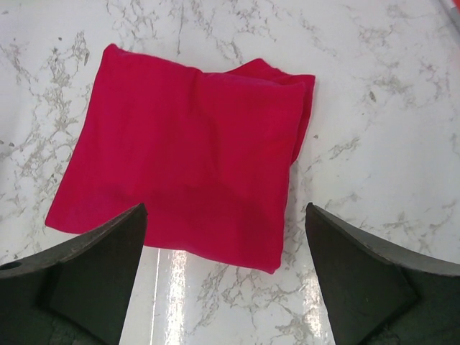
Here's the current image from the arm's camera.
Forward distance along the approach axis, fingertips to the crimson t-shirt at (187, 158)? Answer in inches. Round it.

Around 5 inches forward.

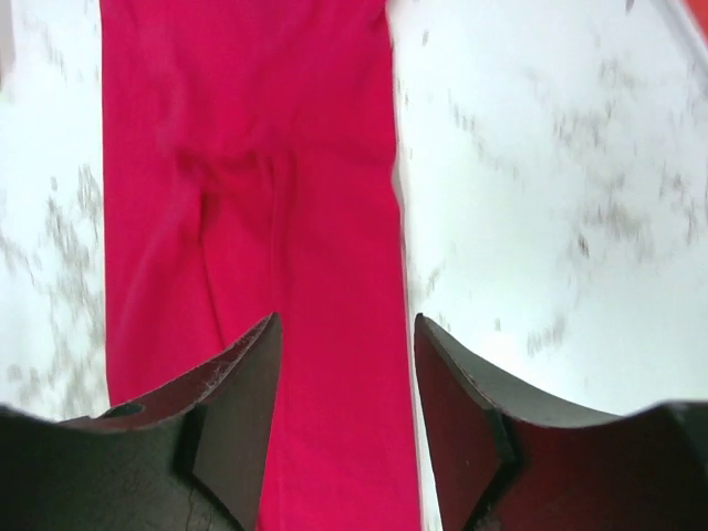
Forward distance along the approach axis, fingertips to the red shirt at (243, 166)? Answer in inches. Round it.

Around 8 inches forward.

